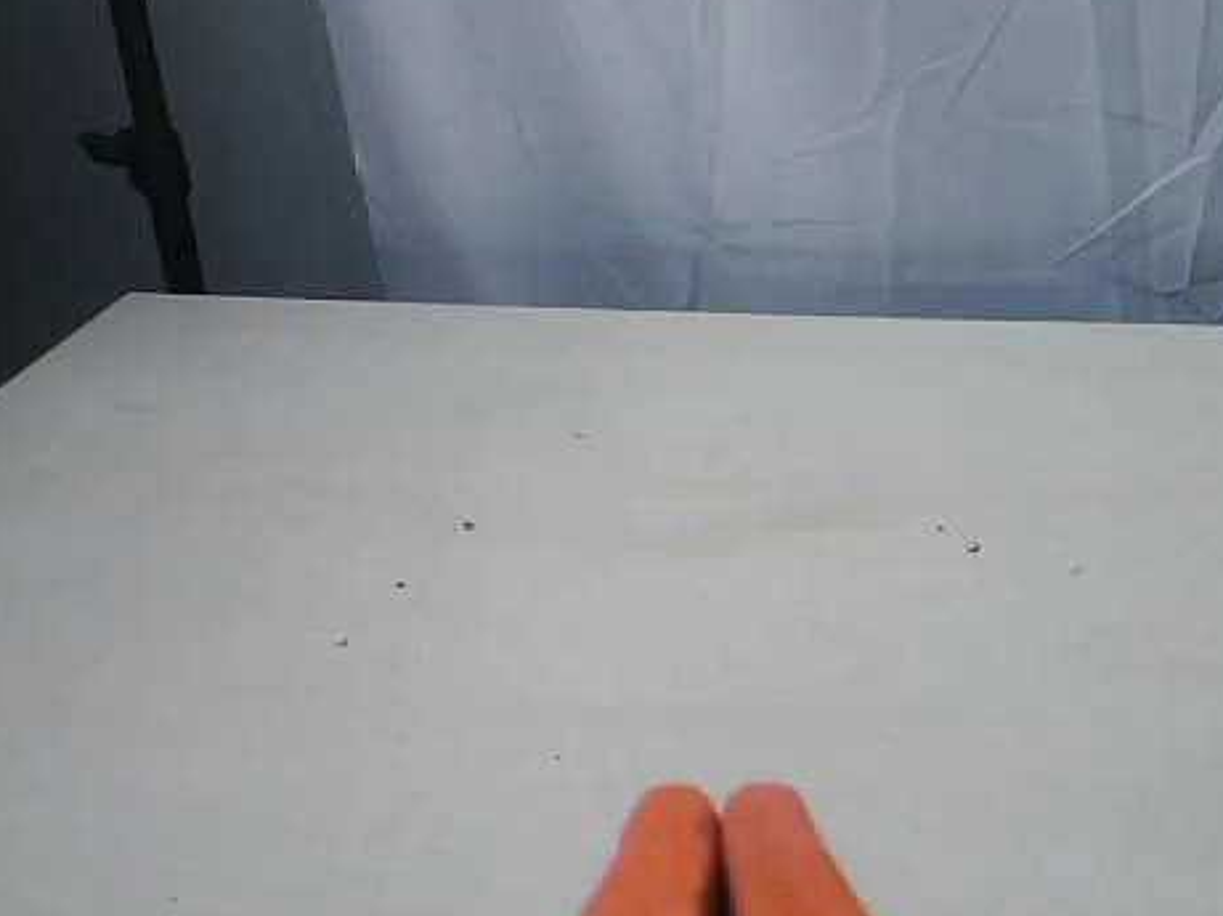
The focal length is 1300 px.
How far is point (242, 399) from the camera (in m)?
0.618
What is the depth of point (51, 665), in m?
0.444
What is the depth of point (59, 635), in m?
0.459
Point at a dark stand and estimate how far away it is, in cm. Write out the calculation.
Position in the image: (147, 126)
Edge pixels: (79, 145), (170, 124)
Size in pixels = √((170 - 79)² + (145 - 124)²) = 93 px
Physical size ≈ 4.9 cm
Distance from the camera = focal length · physical size / size in pixels = 1300 · 4.9 / 93 = 68.5 cm
